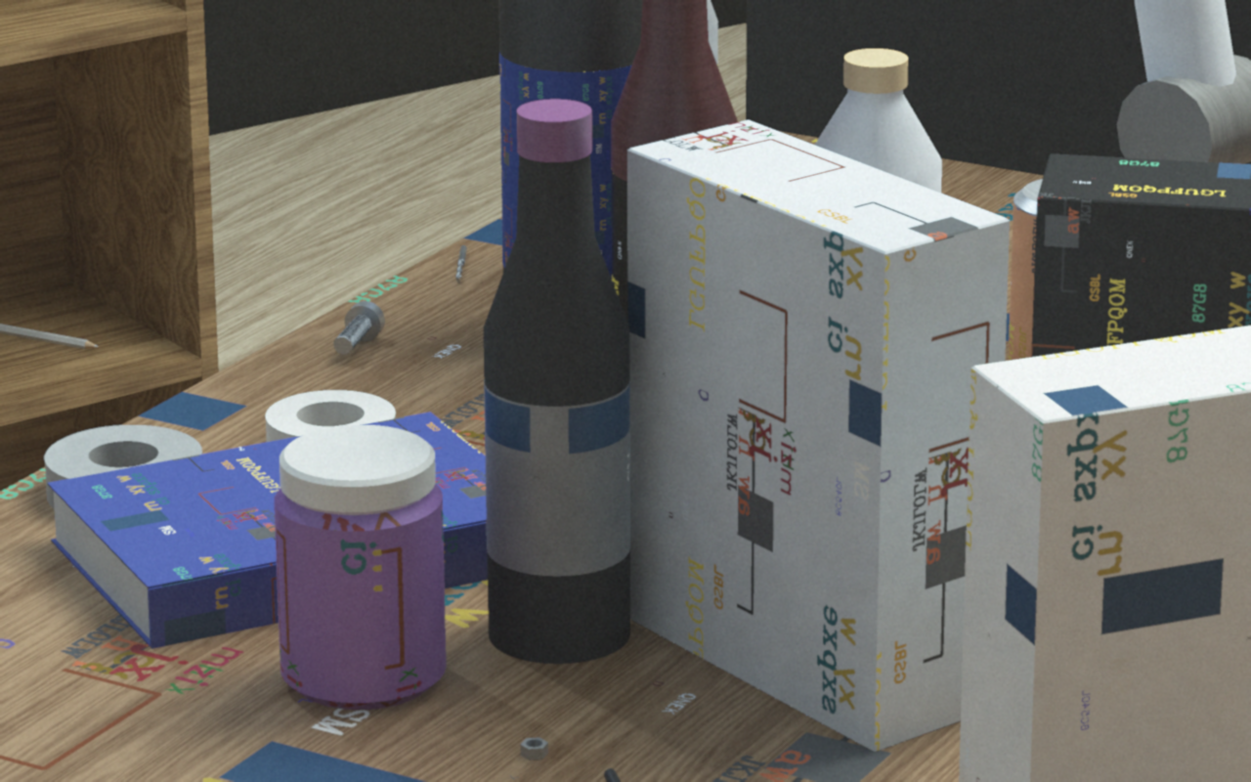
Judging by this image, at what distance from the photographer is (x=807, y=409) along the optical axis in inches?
63.05

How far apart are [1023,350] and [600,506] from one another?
271 millimetres

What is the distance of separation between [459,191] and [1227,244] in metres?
2.851

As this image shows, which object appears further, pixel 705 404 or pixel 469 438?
pixel 469 438

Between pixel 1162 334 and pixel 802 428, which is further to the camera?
pixel 1162 334

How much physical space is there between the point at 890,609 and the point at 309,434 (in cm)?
25.1

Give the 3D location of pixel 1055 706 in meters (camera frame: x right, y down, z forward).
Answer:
(0.154, 0.113, 1.462)

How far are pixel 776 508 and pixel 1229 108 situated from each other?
0.450 m

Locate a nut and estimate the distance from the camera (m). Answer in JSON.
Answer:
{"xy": [534, 749], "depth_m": 1.611}

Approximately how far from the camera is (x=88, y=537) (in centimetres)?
177.1

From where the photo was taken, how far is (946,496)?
160.0 cm

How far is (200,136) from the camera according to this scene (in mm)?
3164

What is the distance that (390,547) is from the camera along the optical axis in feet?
5.336

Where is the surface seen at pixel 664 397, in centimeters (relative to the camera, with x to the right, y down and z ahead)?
(1.6, 0.3, 167.8)

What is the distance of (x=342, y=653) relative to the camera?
5.382ft

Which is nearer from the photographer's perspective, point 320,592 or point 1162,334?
point 320,592

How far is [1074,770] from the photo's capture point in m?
1.475

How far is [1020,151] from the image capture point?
240.4cm
